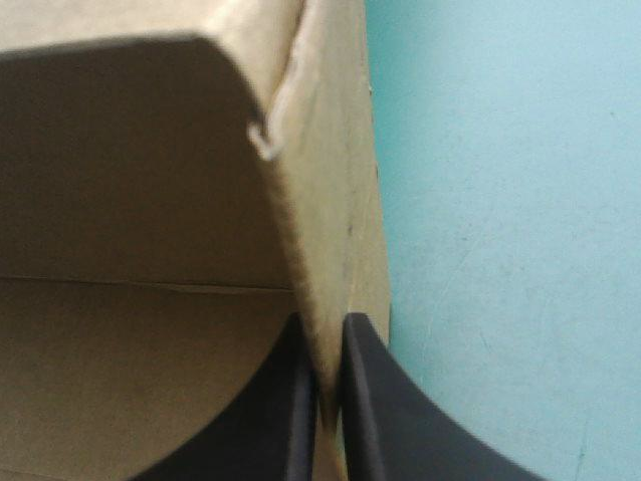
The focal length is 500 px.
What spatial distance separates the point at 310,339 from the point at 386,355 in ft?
0.057

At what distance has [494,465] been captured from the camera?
0.064m

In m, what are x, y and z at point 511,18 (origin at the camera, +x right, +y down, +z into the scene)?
(0.135, -0.157, 0.348)

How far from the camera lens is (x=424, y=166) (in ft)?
0.961

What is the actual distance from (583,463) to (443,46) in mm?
268

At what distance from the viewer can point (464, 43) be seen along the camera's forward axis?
1.126 feet

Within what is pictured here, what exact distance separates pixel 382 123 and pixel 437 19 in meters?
0.109

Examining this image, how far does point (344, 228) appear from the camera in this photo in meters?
0.110

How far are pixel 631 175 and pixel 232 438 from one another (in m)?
0.267

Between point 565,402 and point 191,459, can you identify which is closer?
point 191,459

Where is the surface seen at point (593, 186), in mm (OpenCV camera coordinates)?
(144, -29, 263)

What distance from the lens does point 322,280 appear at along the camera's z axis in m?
0.088

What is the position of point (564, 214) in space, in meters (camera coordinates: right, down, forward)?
(0.125, -0.014, 0.257)

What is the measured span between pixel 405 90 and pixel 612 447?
23.1 centimetres

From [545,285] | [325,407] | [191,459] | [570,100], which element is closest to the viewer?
[191,459]

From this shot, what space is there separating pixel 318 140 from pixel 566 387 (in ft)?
0.607

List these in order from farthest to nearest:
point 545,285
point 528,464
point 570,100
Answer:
1. point 570,100
2. point 545,285
3. point 528,464

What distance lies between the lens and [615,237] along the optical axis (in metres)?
0.246

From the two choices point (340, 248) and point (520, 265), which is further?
point (520, 265)

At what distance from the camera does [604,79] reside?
0.301 meters

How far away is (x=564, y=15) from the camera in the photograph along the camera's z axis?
1.112ft

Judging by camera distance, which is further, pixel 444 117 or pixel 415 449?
pixel 444 117

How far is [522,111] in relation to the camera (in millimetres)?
300
